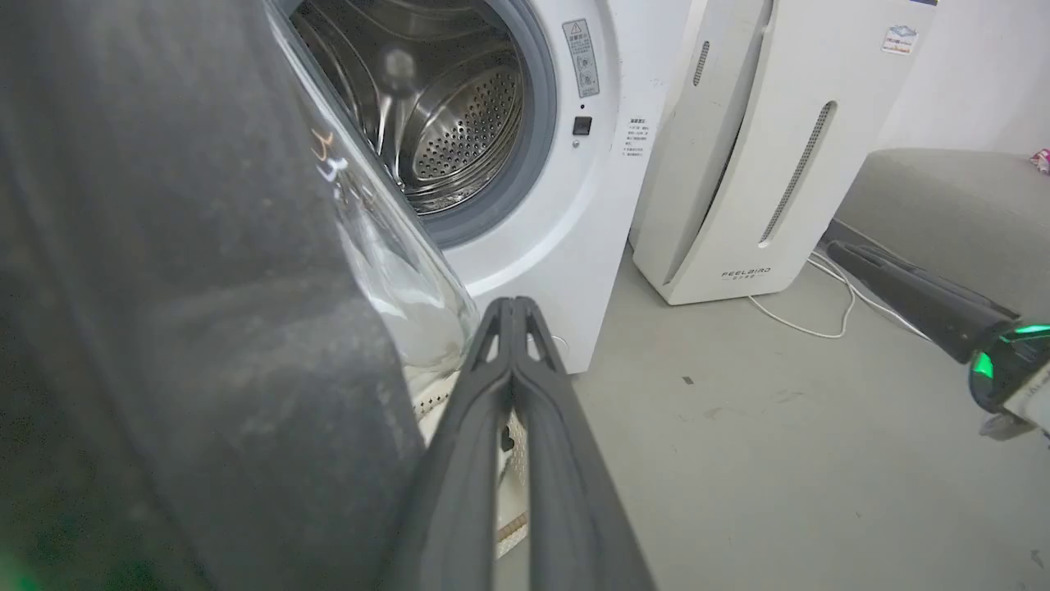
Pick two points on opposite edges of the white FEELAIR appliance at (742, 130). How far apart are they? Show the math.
Physical span ≈ 40.7 cm
Opposite edges: (675, 105), (857, 172)
Span in pixels = √((857 − 675)² + (172 − 105)²) = 194 px
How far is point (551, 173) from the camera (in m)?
0.52
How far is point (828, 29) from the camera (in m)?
0.62
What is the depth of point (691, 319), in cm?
98.1
